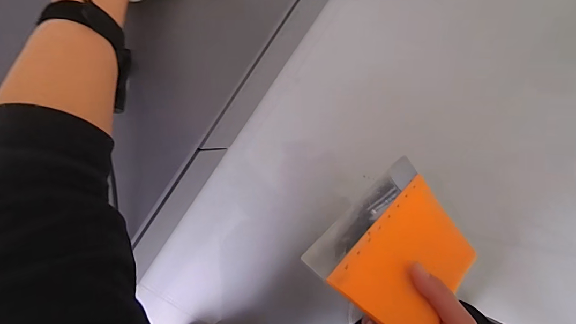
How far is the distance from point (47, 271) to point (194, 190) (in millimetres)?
460

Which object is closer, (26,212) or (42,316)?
(42,316)

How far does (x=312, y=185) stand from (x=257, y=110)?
0.20 m

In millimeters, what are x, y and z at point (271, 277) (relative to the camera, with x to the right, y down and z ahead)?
(-36, 256, 720)

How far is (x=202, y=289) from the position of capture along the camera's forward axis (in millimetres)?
683

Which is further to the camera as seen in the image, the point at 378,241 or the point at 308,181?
the point at 308,181

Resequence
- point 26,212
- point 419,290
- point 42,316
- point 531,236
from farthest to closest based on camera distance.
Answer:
point 531,236 → point 419,290 → point 26,212 → point 42,316

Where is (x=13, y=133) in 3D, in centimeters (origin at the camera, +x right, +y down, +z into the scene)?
(-17.6, -1.8, 21.8)

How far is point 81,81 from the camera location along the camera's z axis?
26.9cm

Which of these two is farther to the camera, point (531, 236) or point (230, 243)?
point (531, 236)

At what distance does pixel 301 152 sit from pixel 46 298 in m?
0.55

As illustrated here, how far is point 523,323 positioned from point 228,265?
3.945 ft

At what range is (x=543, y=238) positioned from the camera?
119.2 centimetres

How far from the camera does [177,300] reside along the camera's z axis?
664 mm

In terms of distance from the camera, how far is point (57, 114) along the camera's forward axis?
9.19 inches

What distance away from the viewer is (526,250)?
4.007 ft

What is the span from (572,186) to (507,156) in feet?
0.81

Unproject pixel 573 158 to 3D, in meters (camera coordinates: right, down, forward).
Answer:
(0.960, -0.010, 1.059)

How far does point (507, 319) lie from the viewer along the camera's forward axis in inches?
48.37

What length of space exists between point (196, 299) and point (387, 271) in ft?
1.73

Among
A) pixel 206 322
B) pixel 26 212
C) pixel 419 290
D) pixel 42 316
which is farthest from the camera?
pixel 206 322

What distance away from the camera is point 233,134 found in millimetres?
653

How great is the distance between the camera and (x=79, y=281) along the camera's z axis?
0.20 m
